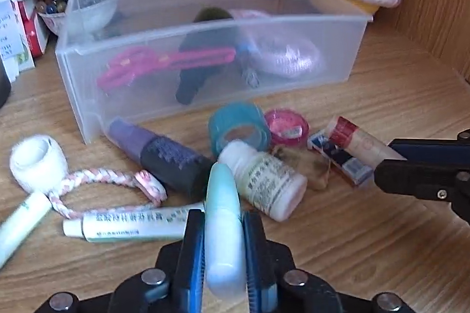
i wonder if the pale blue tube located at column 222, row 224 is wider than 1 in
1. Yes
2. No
2.

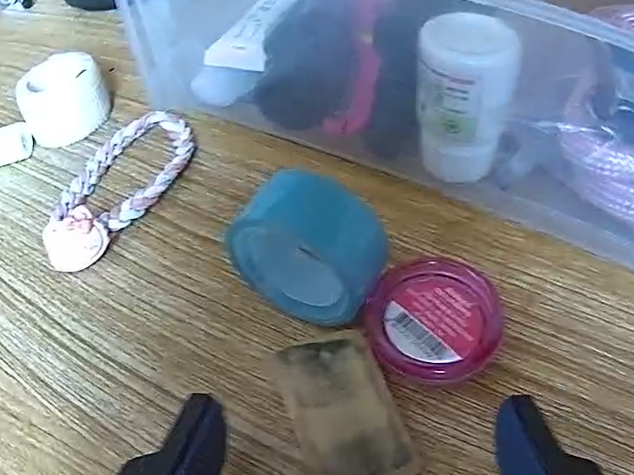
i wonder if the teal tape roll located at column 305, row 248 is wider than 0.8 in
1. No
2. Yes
2.

